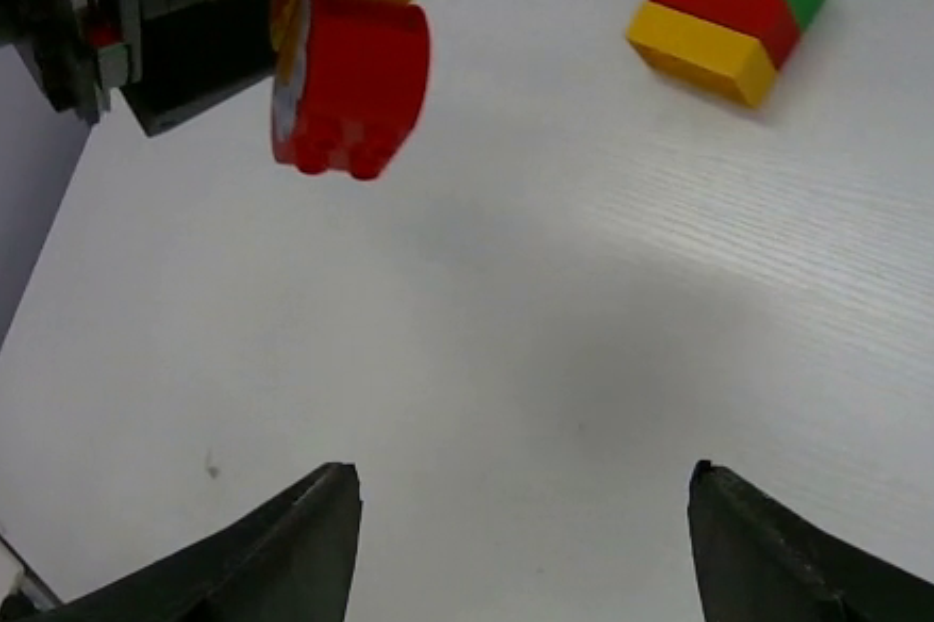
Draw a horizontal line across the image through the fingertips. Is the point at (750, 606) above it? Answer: no
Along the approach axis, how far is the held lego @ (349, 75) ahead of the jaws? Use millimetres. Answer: 125 millimetres
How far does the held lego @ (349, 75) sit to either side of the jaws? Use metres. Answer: 0.047 metres to the left
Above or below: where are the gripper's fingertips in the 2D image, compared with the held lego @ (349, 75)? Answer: below
